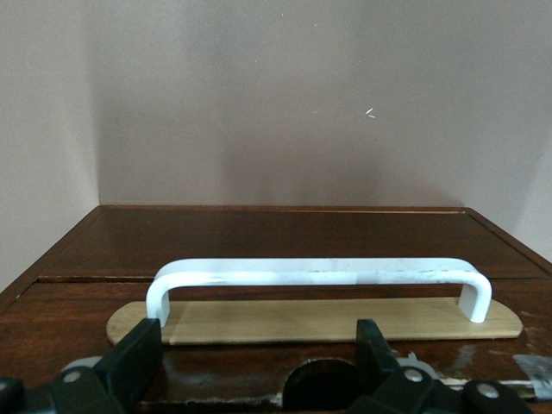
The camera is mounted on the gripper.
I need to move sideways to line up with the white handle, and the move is 30mm to the left.
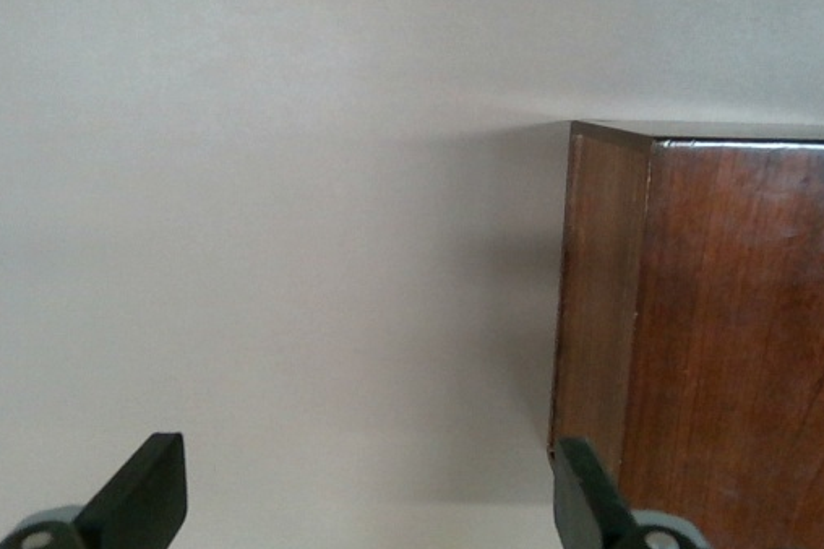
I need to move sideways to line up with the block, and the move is 228mm to the right.
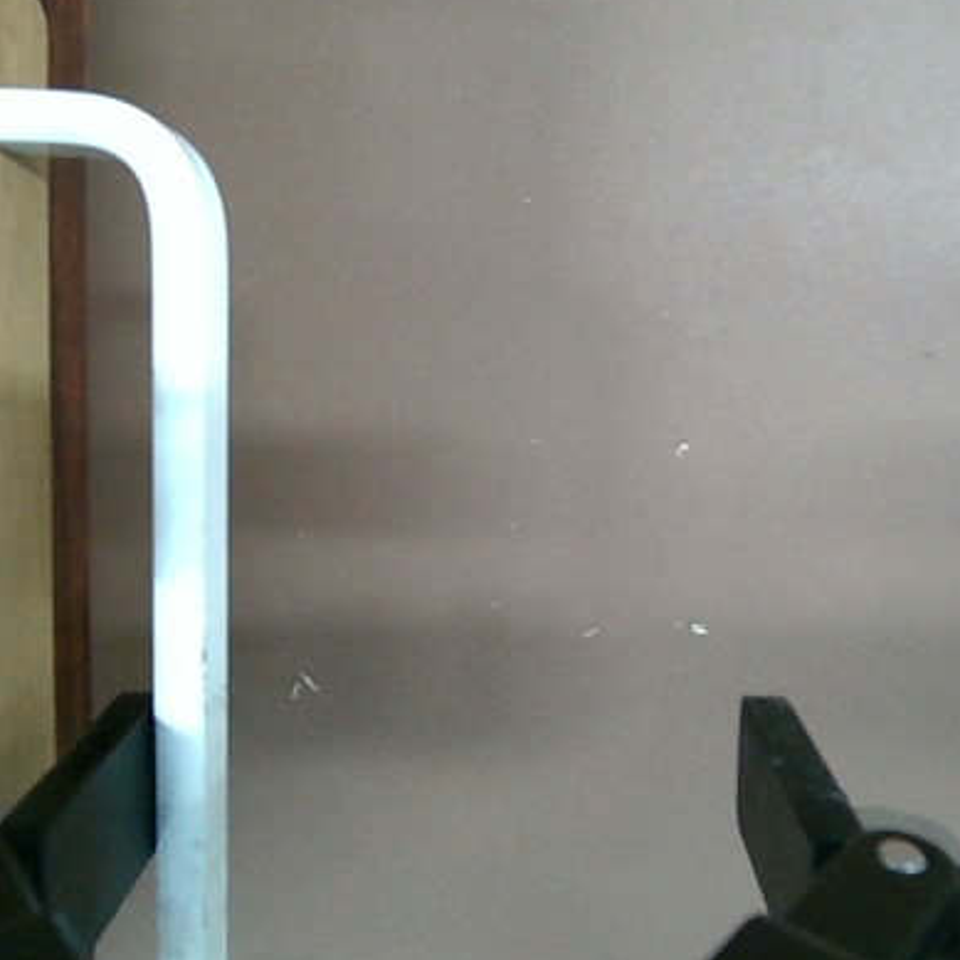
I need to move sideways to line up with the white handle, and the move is 61mm to the left.
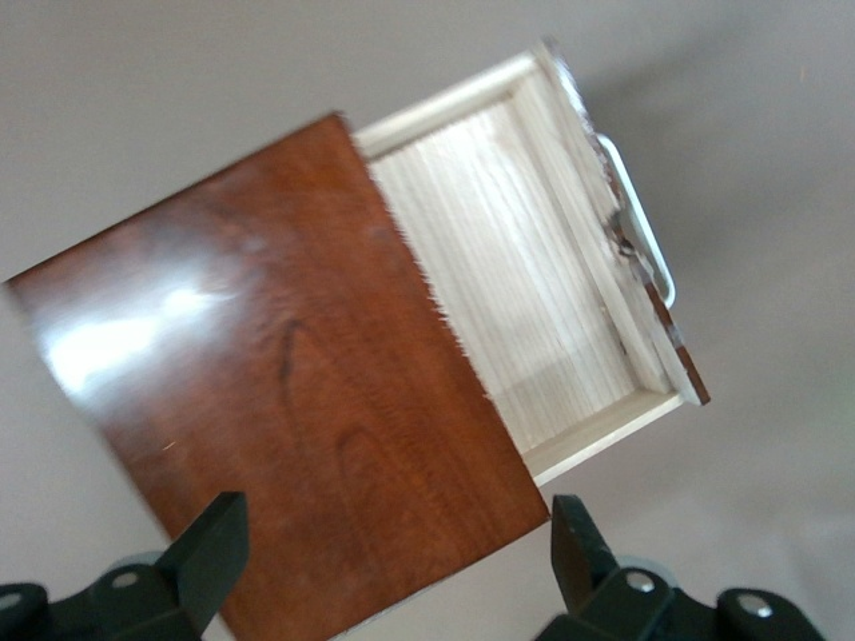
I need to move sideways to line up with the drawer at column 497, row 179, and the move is 71mm to the right.
